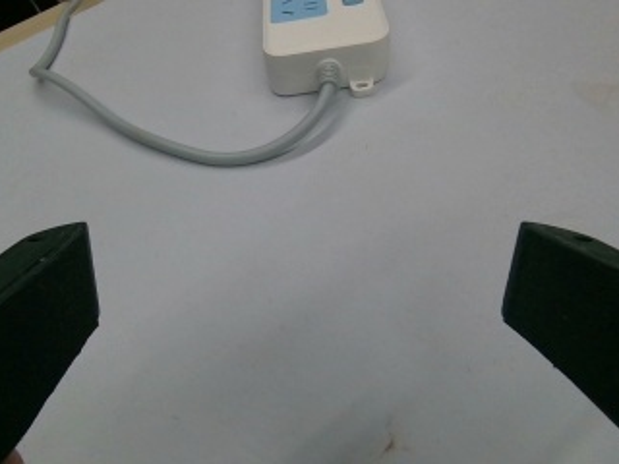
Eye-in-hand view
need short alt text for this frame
Power strip on a white tabletop
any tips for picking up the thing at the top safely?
Grip it by its plastic body rather than pulling on the cord, and keep the sockets dry.
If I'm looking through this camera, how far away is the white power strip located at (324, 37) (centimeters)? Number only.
23.5
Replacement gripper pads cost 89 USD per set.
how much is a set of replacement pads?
89 USD
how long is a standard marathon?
A standard marathon is about 42.195 km long.
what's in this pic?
A white power strip with blue socket panels and a grey cord sits on a white surface, with two dark gripper fingers at the sides.
